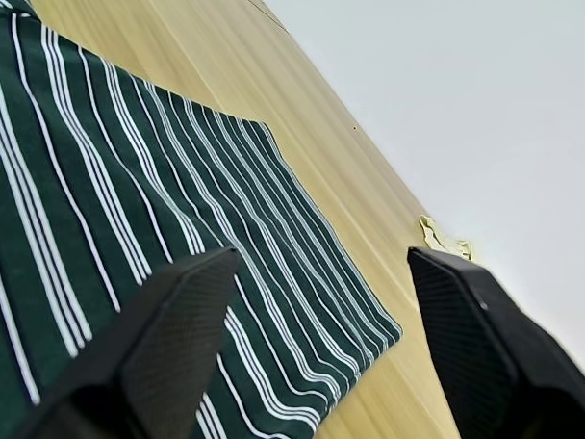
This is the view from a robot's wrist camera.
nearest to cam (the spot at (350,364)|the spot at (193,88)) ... the spot at (350,364)
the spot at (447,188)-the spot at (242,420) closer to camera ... the spot at (242,420)
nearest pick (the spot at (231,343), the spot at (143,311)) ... the spot at (143,311)
